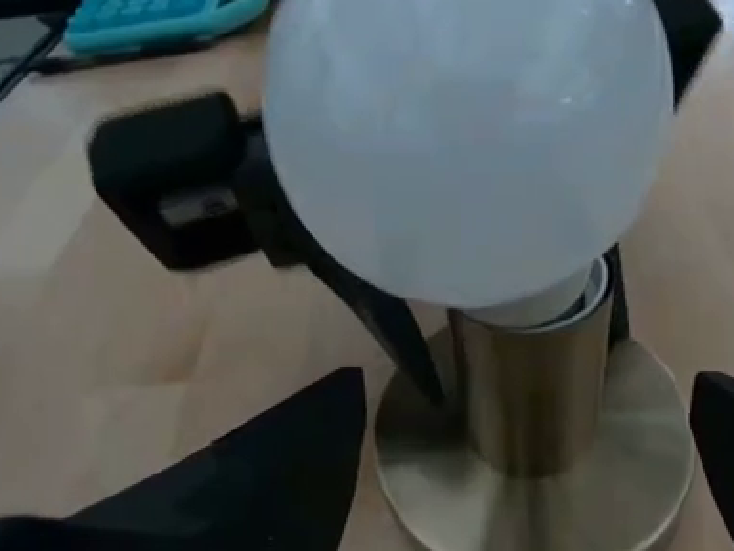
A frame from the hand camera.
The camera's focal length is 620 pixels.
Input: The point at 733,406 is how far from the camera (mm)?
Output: ~86 mm
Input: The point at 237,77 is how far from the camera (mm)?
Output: ~448 mm
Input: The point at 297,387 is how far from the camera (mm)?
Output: ~232 mm
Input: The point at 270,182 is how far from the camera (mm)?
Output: ~173 mm
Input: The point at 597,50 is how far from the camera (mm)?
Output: ~88 mm
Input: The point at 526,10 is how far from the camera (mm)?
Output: ~88 mm
